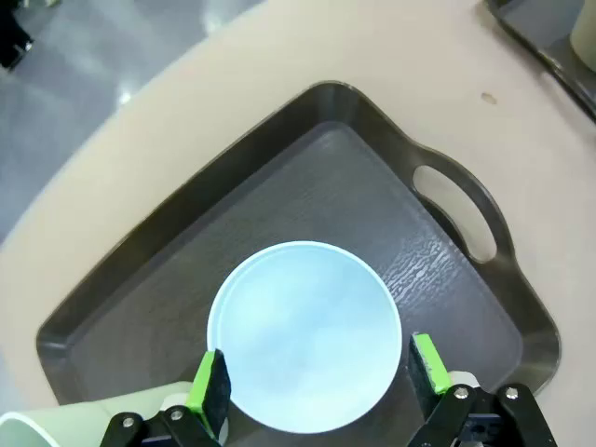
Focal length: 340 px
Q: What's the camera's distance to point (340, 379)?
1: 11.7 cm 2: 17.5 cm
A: 2
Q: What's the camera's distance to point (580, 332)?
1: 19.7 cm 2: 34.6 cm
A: 1
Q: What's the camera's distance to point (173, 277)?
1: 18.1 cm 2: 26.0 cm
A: 2
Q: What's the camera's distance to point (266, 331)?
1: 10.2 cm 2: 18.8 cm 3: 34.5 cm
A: 2
